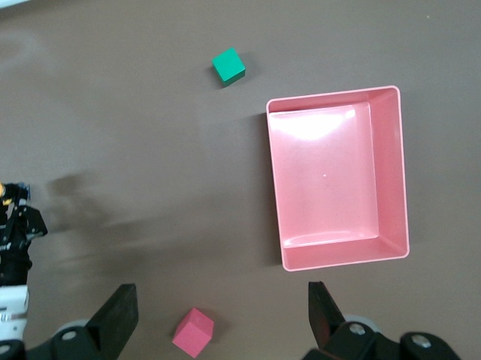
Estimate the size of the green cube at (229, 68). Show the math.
Actual size ≈ 5.7 cm
Opposite edges: (221, 53), (236, 80)
Size in pixels = √((236 - 221)² + (80 - 53)²) = 31 px
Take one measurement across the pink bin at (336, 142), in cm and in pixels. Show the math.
Actual size ≈ 25.2 cm
Opposite edges: (274, 185), (403, 172)
Size in pixels = √((403 - 274)² + (185 - 172)²) = 130 px
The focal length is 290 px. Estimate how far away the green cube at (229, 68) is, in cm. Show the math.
Distance from the camera = focal length · actual size / size in pixels = 290 · 5.7 / 31 = 53.3 cm
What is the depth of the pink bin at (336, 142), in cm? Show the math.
Distance from the camera = focal length · actual size / size in pixels = 290 · 25.2 / 130 = 56.2 cm
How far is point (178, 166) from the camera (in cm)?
62.4
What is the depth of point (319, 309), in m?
0.125
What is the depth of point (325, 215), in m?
0.637
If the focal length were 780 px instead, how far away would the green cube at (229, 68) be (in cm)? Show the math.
Distance from the camera = focal length · actual size / size in pixels = 780 · 5.7 / 31 = 143.4 cm
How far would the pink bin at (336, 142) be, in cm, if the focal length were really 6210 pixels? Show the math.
Distance from the camera = focal length · actual size / size in pixels = 6210 · 25.2 / 130 = 1203.8 cm
